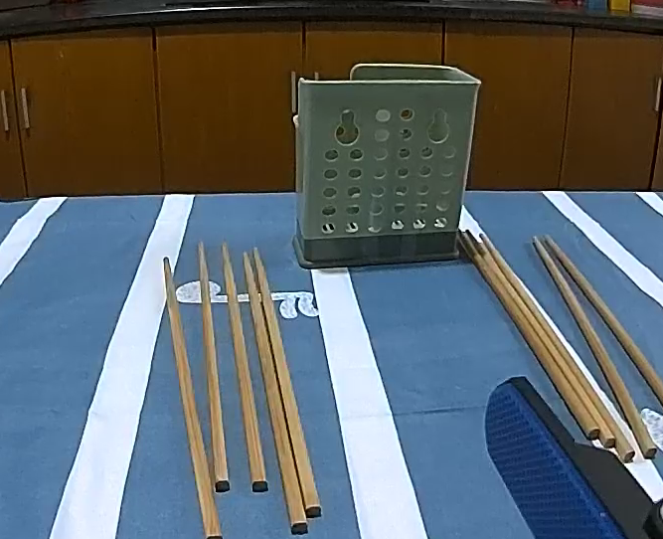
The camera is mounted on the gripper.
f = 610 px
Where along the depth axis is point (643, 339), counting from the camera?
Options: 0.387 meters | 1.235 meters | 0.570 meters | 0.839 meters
0.387 meters
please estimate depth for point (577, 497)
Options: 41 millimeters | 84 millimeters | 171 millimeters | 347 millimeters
84 millimeters
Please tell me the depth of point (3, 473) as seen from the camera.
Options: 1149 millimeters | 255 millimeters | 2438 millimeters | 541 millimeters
255 millimeters
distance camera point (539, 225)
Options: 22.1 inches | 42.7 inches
22.1 inches
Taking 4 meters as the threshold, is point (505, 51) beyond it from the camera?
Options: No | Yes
No
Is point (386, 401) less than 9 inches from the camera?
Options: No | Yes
No
